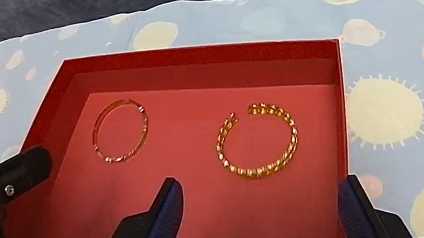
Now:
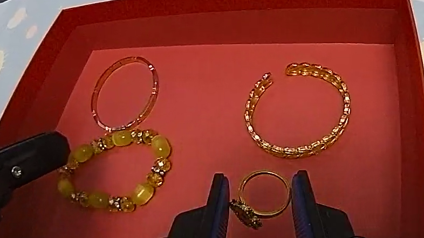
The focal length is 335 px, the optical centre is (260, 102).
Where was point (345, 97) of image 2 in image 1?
[293, 129]
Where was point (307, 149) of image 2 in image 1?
[264, 170]
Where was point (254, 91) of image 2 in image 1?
[223, 127]
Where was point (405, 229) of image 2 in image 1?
[340, 228]
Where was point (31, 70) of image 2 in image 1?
[41, 112]
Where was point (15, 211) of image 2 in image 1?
[31, 229]
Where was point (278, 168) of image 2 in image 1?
[243, 186]
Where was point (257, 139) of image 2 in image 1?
[226, 164]
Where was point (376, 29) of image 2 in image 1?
[319, 74]
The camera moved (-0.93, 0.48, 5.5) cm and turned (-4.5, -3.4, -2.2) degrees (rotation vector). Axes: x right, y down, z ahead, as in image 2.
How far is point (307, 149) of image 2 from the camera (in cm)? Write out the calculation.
In image 1: (264, 170)
Lens distortion: small
With the camera's turn undone = (264, 170) rotated by (4.5, 3.4, 2.2) degrees = (282, 144)
Parallax in x = 282 - 307 = -25 px
Pixels from centre = 282 - 260 = 22 px
Depth = (focal length · move right - pixels from centre · move ahead) / parallax = (335 · (-0.93) - 22 · 5.5) / (-25) = (-311.55 - 121) / (-25) = -432.55 / (-25) = 17.3 cm
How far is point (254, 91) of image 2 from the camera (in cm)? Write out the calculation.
In image 1: (223, 127)
Lens distortion: small
With the camera's turn undone = (223, 127) rotated by (4.5, 3.4, 2.2) degrees = (243, 100)
Parallax in x = 243 - 254 = -11 px
Pixels from centre = 243 - 260 = -17 px
Depth = (focal length · move right - pixels from centre · move ahead) / parallax = (335 · (-0.93) - (-17) · 5.5) / (-11) = (-311.55 - (-93.5)) / (-11) = -218.05 / (-11) = 19.8 cm
